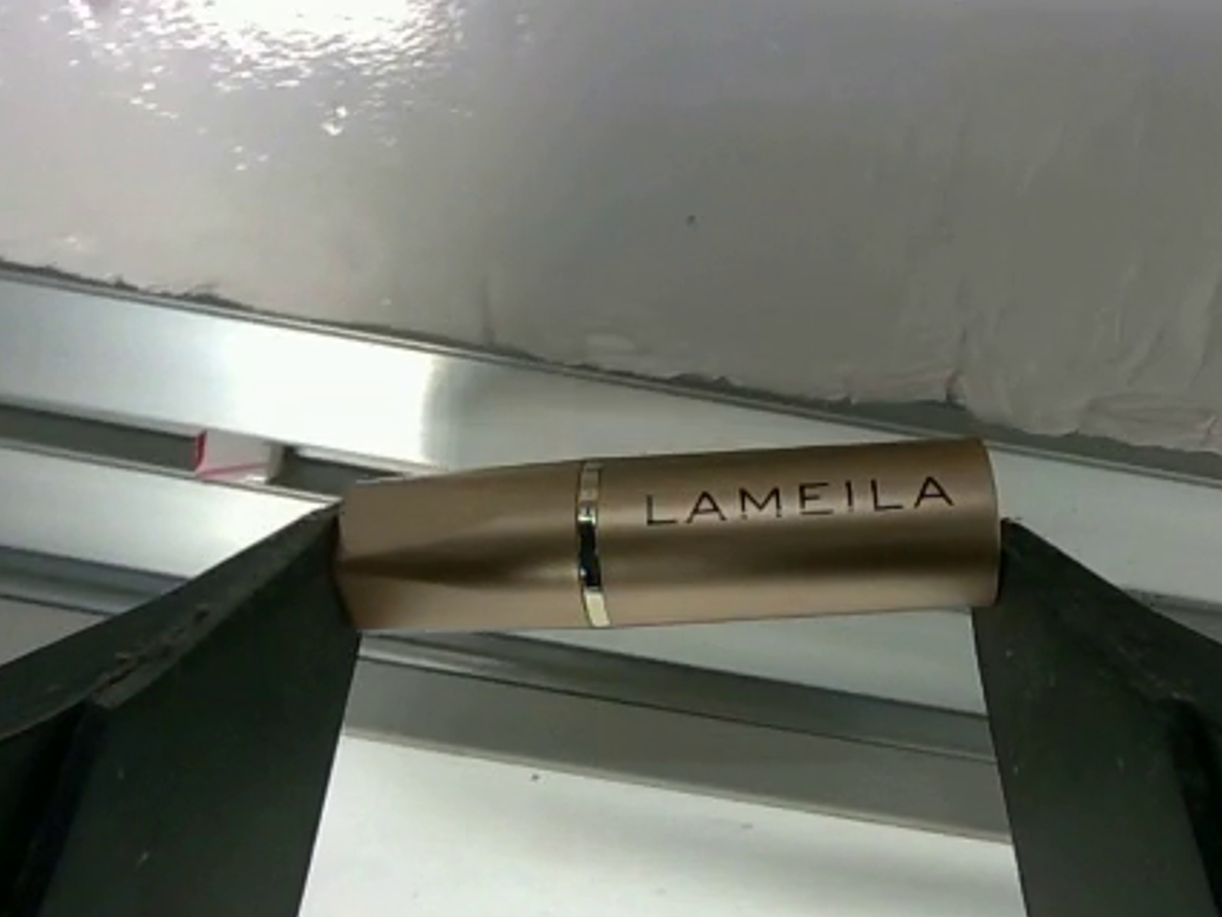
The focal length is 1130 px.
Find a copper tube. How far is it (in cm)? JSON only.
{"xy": [875, 527], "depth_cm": 12.7}
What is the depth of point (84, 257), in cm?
13.1
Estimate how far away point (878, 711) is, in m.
0.18
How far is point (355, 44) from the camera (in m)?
0.12
